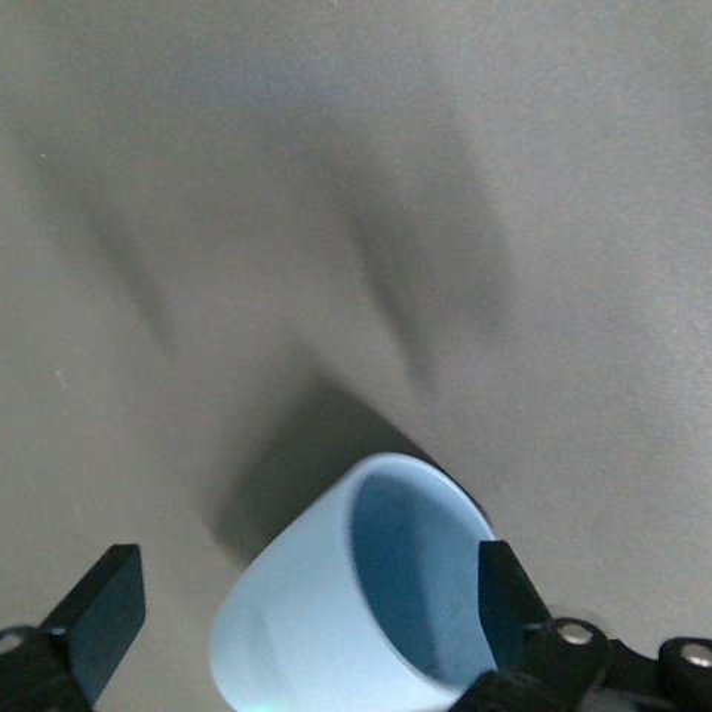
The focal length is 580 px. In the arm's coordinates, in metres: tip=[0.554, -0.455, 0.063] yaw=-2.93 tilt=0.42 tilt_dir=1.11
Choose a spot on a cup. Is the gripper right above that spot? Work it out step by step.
Cup: at (344, 608)
Going straight down, the gripper lands at: (317, 567)
Offset right in the picture ≈ 0.010 m
Offset up in the picture ≈ -0.004 m
Picture right, in the arm's axes = (cos(yaw), sin(yaw)) = (cos(-2.93), sin(-2.93)) = (-0.978, -0.210)
Picture up, in the arm's axes = (-sin(yaw), cos(yaw)) = (0.210, -0.978)
Move = offset right × picture right + offset up × picture up = 0.010 × (-0.978, -0.210) + (-0.004) × (0.210, -0.978) = (-0.011, 0.002) m
Goal = tip + move = (0.554, -0.455) + (-0.011, 0.002) = (0.543, -0.453) m
Distance to move = √((-0.011)² + 0.002²) = 0.011 m
Lined up (within 0.02 m)? 0.011 < 0.02, so yes
